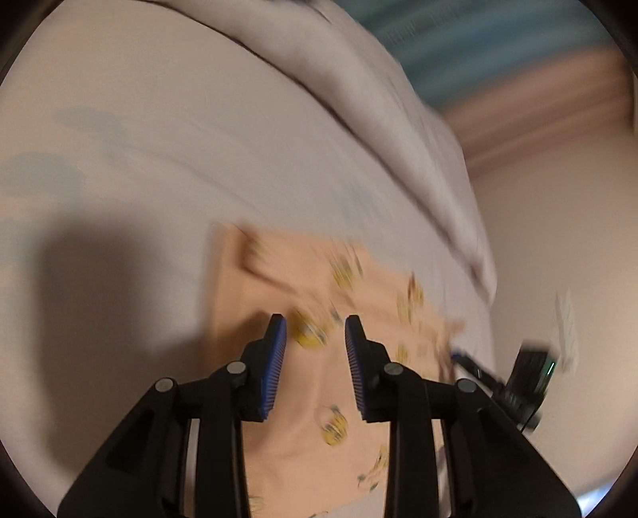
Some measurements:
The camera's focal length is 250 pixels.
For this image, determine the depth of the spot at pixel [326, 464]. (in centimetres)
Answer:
13.1
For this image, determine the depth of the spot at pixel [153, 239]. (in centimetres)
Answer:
10.6
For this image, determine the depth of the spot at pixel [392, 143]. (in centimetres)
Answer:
29.6
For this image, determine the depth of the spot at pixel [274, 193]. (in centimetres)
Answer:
17.7
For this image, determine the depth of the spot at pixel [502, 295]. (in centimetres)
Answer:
98.9
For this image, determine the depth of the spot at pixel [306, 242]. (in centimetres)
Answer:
16.4
